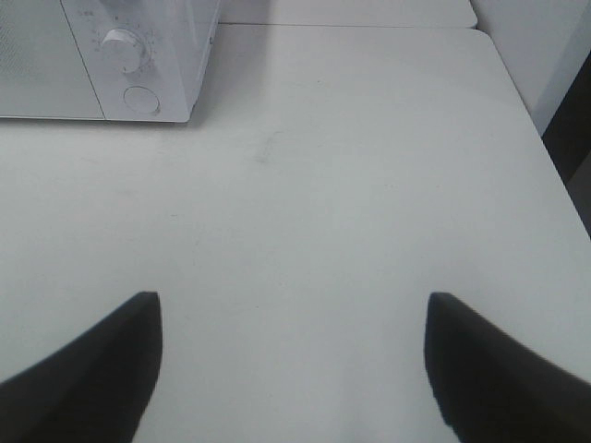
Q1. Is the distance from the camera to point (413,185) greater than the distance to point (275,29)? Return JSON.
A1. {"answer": false}

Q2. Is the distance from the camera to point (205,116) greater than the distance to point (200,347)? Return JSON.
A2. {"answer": true}

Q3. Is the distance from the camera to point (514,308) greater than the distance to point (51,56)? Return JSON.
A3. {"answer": false}

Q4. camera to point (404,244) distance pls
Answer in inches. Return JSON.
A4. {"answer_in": 16.8}

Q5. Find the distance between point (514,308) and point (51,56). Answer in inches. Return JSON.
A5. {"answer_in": 19.1}

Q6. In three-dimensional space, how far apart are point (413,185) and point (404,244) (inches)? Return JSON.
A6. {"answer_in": 3.1}

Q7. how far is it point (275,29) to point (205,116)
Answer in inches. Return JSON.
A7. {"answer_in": 8.6}

